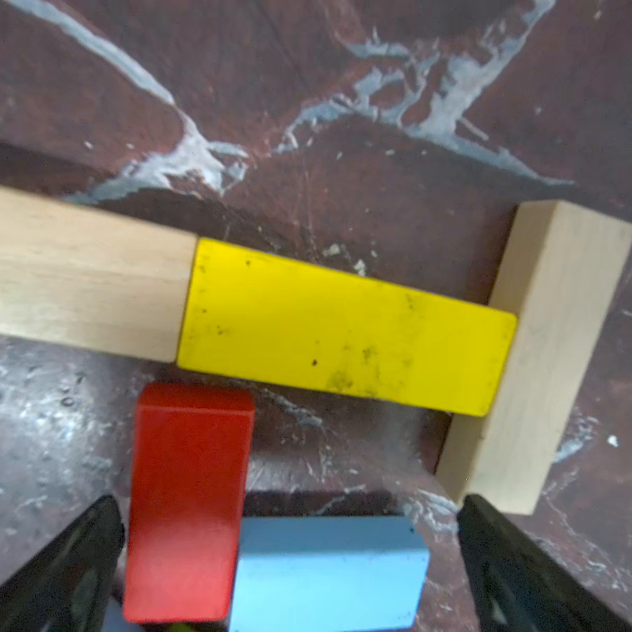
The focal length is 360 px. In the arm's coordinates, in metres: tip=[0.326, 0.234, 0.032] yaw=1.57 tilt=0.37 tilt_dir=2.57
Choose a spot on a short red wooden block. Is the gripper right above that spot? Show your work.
Short red wooden block: pixel (187, 504)
Going straight down, the gripper lands at: (278, 470)
Gap right in the image ≈ -0.027 m
Gap up in the image ≈ 0.003 m
Image right, in the arm's axes = (cos(yaw), sin(yaw)) = (cos(1.57), sin(1.57)) = (0.001, 1.000)
Image up, in the arm's axes = (-sin(yaw), cos(yaw)) = (-1.000, 0.001)
Move = gap right × image right + gap up × image up = -0.027 × (0.001, 1.000) + 0.003 × (-1.000, 0.001) = (-0.003, -0.027) m
Target = tip + move = (0.326, 0.234) + (-0.003, -0.027) = (0.323, 0.207) m
Length of the move = √((-0.003)² + (-0.027)²) = 0.027 m
Lined up (within 0.02 m)? 0.027 ≥ 0.02, so no
